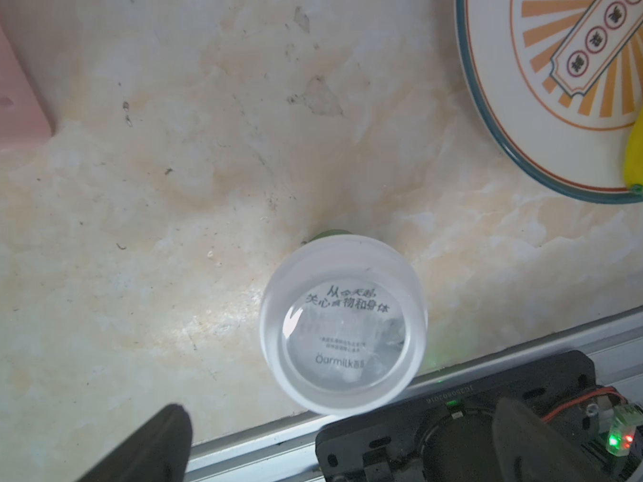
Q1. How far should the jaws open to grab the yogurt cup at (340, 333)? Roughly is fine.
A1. approximately 65 millimeters

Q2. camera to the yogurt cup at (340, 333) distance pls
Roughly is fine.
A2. approximately 124 millimeters

